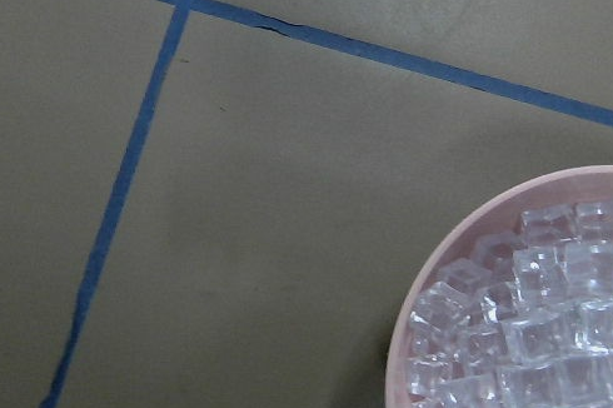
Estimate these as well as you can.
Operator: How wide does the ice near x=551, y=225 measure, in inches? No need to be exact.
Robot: 1
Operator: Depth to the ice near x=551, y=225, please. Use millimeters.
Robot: 295
